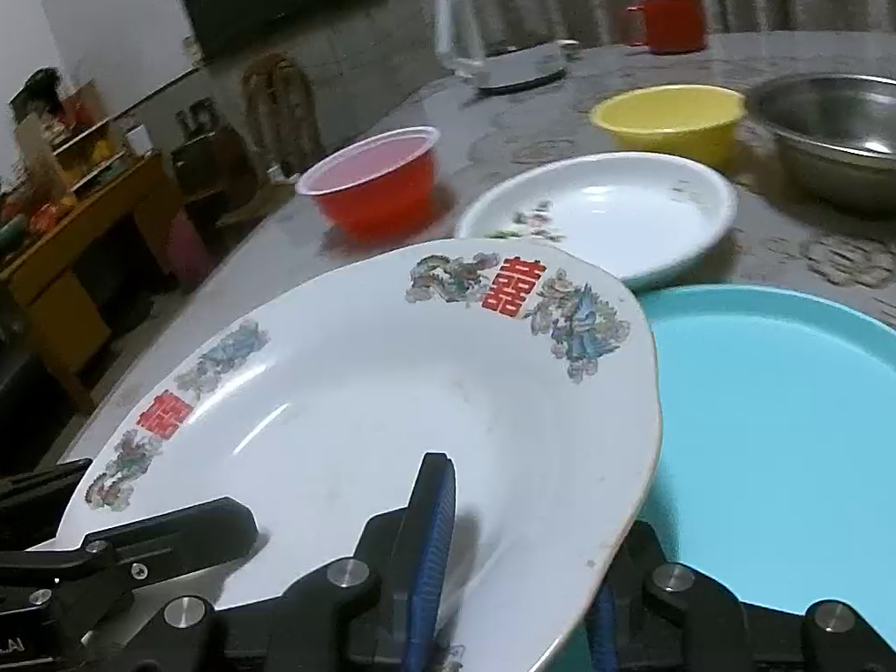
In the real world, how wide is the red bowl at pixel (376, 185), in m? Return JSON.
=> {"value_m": 0.090}
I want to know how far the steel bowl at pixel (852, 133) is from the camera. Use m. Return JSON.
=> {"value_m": 0.327}
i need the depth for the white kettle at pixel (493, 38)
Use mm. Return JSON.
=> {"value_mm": 637}
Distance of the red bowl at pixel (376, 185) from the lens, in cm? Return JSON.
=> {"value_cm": 36.0}
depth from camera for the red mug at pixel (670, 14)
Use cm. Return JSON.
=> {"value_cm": 63.0}
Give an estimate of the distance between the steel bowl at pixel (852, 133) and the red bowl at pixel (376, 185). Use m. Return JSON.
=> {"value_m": 0.351}
